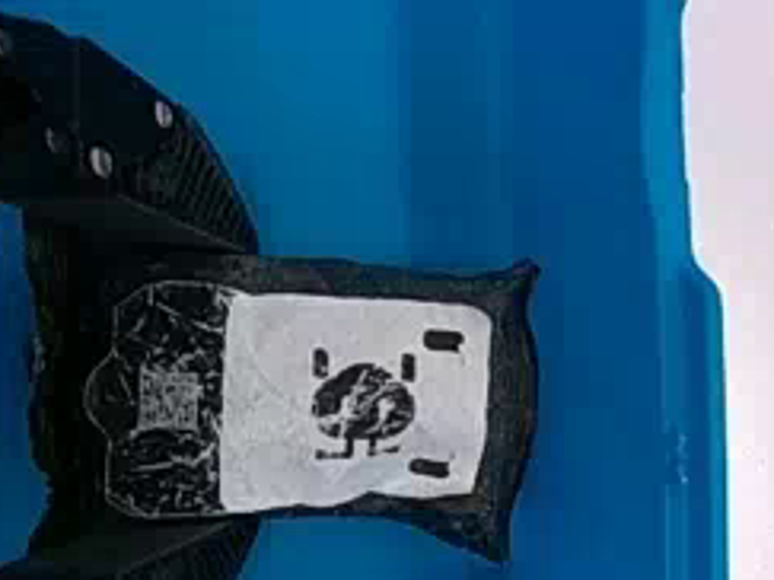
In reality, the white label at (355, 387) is 7.1 cm wide.
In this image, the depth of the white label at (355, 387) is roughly 18.1 cm.
